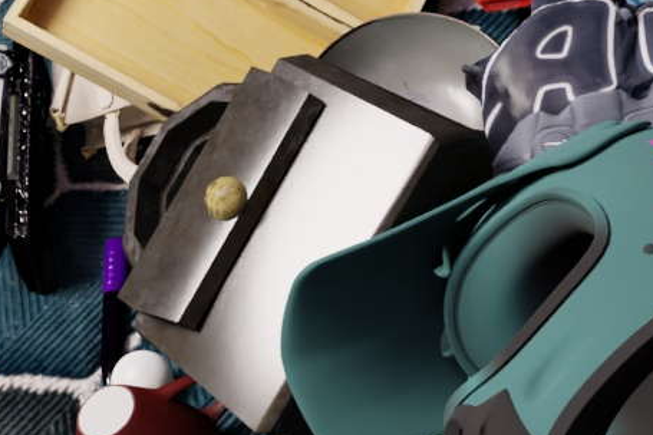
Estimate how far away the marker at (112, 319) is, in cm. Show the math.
Opposite edges: (111, 237), (107, 382)
True span across the line of sight ≈ 10.1 cm
Apparent span = √((111 - 107)² + (382 - 237)²) = 145 px
Focal length ≈ 1320 px
Depth = focal length · true span / apparent span = 1320 · 10.1 / 145 = 91.9 cm
